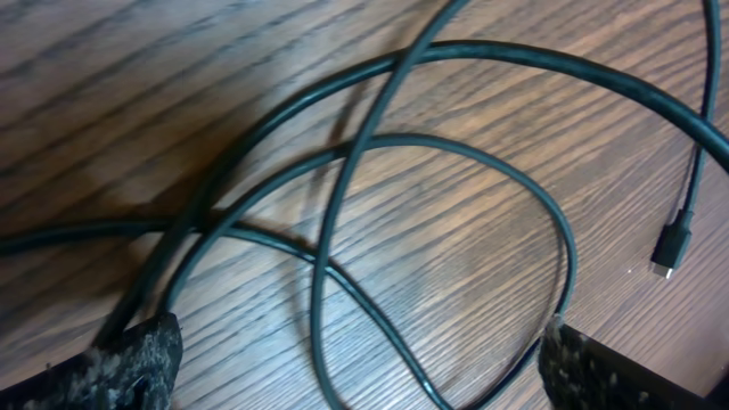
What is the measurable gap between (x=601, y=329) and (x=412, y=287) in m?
0.150

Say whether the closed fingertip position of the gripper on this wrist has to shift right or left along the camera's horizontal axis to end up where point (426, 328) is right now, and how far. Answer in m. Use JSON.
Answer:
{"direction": "right", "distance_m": 0.027}

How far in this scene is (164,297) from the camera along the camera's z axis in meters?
0.105

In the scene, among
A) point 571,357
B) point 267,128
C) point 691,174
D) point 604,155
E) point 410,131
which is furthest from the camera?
point 691,174

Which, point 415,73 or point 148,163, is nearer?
point 148,163

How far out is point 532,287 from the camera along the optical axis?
0.585ft

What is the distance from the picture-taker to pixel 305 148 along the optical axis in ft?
0.364

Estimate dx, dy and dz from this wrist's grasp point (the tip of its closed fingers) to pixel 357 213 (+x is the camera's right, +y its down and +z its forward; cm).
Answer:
(-0.2, -3.1, 3.0)

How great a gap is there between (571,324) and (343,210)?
0.521ft

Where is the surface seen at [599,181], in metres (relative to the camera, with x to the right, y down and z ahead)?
(0.112, -0.012, 0.176)

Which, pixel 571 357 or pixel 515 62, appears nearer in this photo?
pixel 571 357

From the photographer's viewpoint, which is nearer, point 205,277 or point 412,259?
point 205,277

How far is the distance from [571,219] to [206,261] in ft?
0.523

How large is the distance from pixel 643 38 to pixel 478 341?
0.153 m

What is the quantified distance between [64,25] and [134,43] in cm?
1.3

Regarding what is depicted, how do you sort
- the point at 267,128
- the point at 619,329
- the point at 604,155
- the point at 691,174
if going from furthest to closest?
1. the point at 619,329
2. the point at 691,174
3. the point at 604,155
4. the point at 267,128

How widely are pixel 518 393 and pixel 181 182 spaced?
202mm

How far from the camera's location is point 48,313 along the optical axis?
3.75 inches

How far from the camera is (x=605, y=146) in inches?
6.69

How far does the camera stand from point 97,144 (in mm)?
89

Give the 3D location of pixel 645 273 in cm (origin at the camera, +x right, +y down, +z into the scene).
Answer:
(17.0, 4.1, 22.2)

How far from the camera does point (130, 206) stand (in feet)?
0.315

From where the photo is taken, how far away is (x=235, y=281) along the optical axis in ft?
0.375

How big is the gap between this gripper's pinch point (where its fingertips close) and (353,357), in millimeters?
55

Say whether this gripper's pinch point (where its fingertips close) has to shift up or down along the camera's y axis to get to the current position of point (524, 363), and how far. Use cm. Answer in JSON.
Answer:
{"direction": "down", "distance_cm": 4.9}

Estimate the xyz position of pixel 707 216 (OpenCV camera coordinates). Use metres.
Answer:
(0.219, 0.007, 0.234)

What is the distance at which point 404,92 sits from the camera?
11.9cm
